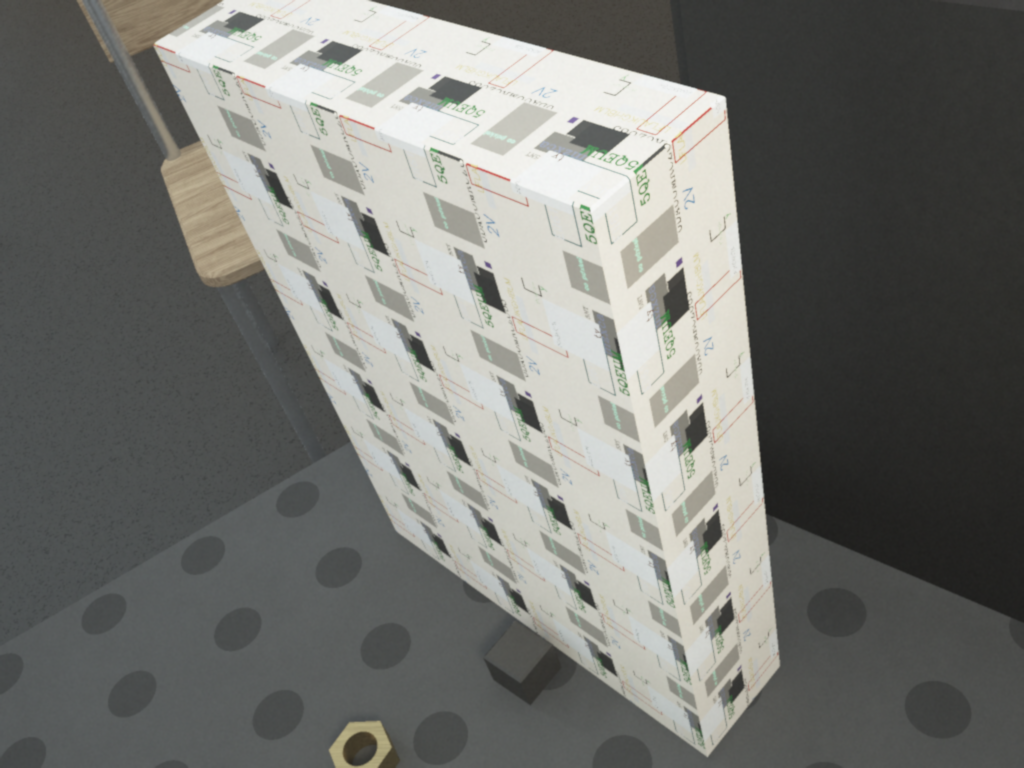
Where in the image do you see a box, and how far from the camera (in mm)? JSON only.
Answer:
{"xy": [516, 321], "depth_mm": 319}

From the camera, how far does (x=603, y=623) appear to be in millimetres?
440

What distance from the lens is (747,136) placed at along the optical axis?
0.377 m

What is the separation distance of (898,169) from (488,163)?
14.8 centimetres

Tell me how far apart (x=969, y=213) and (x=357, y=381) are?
0.249 m

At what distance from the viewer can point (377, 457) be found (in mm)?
515

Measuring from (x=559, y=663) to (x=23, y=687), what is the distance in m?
0.287

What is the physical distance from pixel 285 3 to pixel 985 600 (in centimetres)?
37.9

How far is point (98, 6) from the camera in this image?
5.519ft

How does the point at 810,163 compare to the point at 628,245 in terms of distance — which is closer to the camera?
the point at 628,245

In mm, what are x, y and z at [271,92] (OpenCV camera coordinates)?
(-75, -91, 336)

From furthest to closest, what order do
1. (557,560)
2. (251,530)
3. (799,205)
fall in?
(251,530)
(557,560)
(799,205)

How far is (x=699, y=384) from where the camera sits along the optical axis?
1.068 ft

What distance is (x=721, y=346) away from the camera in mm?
326

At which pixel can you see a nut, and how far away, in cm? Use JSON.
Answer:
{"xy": [362, 739], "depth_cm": 49.2}

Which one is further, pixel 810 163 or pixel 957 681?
pixel 957 681

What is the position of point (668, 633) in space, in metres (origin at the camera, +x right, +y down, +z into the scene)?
(0.058, 0.092, 0.396)

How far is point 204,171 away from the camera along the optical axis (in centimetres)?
182.7

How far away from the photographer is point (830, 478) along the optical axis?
18.99 inches
